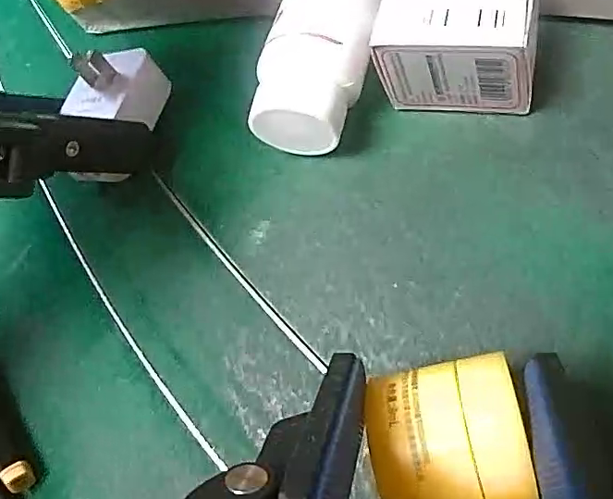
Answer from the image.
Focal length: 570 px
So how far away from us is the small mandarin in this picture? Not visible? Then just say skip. skip
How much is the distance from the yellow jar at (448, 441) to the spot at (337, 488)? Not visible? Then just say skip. About 29 millimetres
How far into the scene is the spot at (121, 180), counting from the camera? About 221 millimetres
